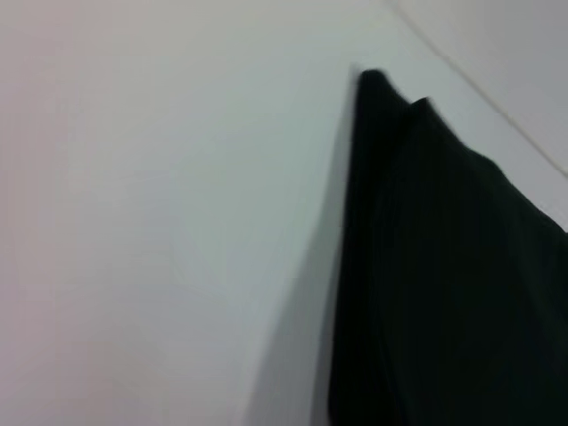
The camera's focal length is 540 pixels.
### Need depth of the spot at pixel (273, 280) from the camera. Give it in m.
0.209 meters, roughly.

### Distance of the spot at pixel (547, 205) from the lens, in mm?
About 416 millimeters from the camera.

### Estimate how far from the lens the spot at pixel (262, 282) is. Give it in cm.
Looks like 20.6 centimeters.

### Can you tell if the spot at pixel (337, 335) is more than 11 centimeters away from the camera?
Yes.

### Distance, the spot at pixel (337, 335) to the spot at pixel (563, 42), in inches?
It's about 21.0 inches.

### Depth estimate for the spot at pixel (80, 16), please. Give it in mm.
About 193 millimeters from the camera.

